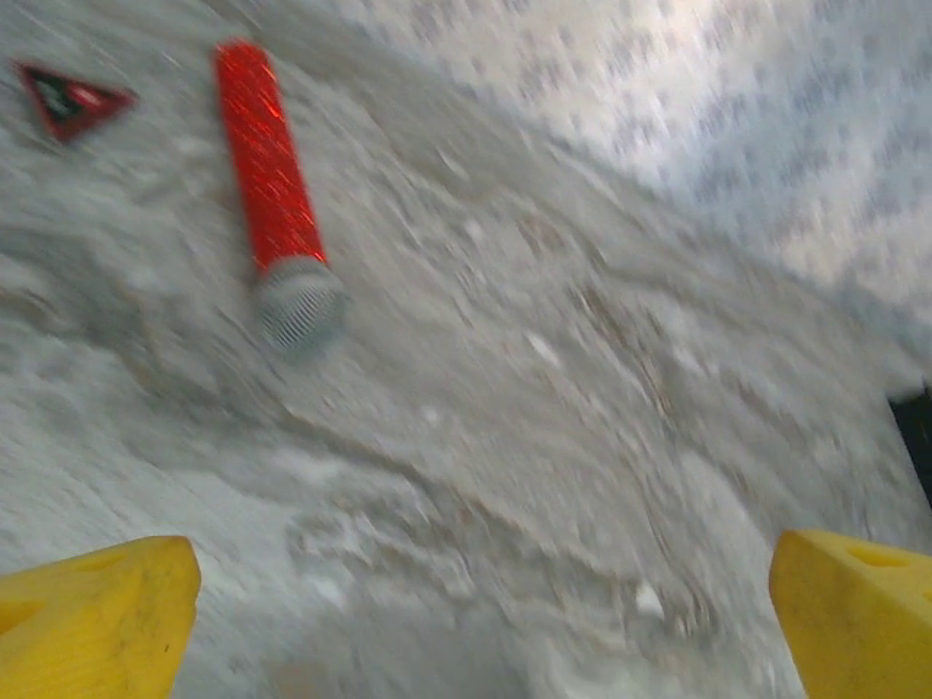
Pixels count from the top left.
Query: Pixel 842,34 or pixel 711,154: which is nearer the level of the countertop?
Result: pixel 711,154
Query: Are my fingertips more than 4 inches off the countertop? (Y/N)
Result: Y
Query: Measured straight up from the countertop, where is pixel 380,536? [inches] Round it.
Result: 0
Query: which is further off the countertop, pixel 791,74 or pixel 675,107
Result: pixel 791,74
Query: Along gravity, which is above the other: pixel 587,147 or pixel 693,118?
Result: pixel 693,118
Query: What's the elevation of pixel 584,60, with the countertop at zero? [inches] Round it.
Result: 3
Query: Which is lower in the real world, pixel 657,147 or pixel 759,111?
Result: pixel 657,147
